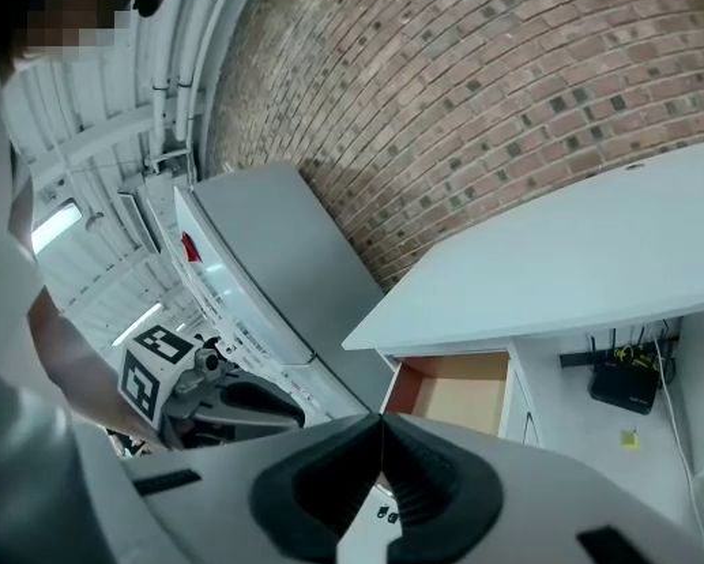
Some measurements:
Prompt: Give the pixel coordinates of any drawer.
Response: [455, 386]

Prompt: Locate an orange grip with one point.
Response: I don't see the orange grip anywhere in the frame.

